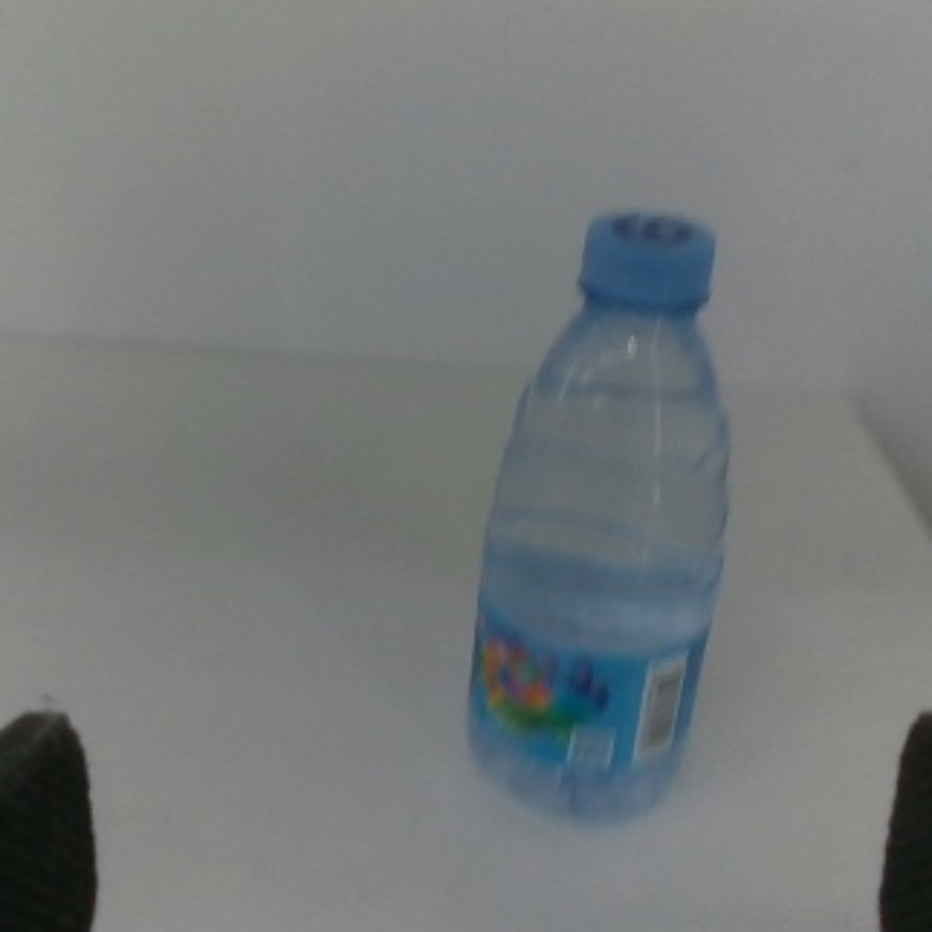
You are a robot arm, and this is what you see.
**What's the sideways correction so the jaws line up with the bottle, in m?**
right by 0.041 m

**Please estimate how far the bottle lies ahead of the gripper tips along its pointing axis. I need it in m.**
about 0.205 m

